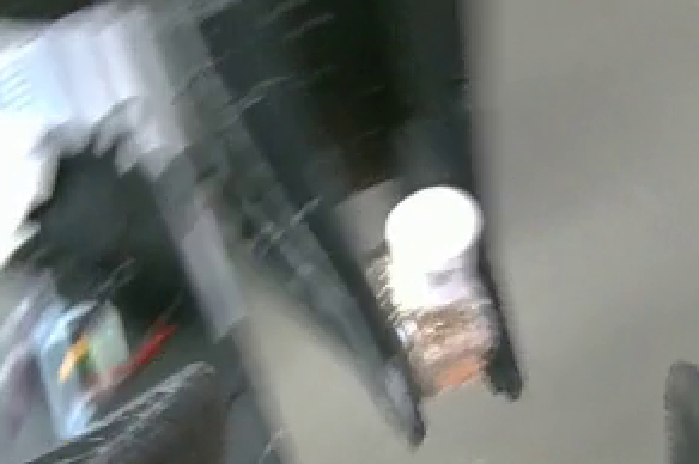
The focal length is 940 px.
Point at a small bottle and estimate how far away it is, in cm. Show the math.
Position in the image: (436, 297)
Edge pixels: (389, 295), (482, 284)
Apparent size = √((482 − 389)² + (295 − 284)²) = 94 px
Real size ≈ 2.2 cm
Distance = focal length × real size / apparent size = 940 × 2.2 / 94 = 22.0 cm
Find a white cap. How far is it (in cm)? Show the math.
Position in the image: (436, 223)
Edge pixels: (434, 187), (434, 304)
Apparent size = 304 − 187 = 117 px
Real size ≈ 2.7 cm
Distance = focal length × real size / apparent size = 940 × 2.7 / 117 = 21.7 cm
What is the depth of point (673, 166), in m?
0.576
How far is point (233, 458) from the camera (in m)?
0.571
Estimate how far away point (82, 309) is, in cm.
56.8
